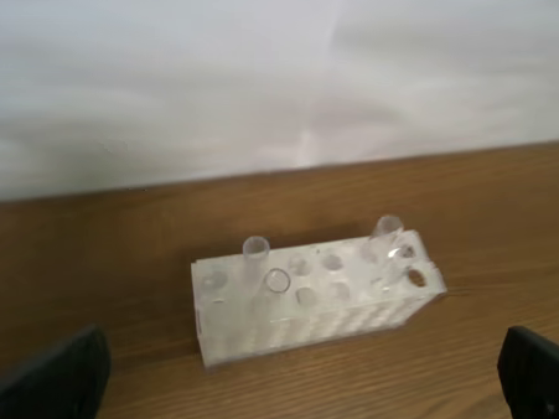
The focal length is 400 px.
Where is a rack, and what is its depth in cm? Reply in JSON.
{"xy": [316, 308], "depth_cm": 28.0}
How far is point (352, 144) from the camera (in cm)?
44.4
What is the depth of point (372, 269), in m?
0.298
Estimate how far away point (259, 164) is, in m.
0.430
